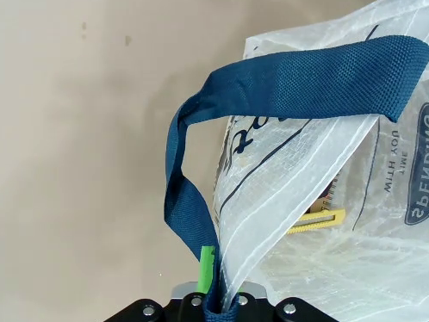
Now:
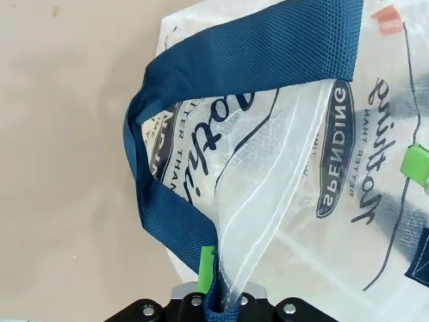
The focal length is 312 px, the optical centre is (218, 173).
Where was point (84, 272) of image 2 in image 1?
[172, 290]
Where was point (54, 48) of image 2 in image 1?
[133, 78]
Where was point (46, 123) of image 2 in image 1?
[131, 150]
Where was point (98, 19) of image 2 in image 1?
[173, 47]
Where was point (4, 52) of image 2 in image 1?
[82, 84]
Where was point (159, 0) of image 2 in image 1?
[229, 25]
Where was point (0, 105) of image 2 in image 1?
[83, 135]
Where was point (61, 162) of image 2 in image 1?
[148, 187]
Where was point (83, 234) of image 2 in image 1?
[171, 254]
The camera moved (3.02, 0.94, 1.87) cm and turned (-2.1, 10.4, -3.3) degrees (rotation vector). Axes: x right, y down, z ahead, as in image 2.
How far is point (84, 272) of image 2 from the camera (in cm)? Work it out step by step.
In image 1: (172, 290)
Lens distortion: too large to triangulate
Depth ≈ 36.1 cm
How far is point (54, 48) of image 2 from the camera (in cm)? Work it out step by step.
In image 1: (133, 78)
Lens distortion: too large to triangulate
Depth ≈ 29.4 cm
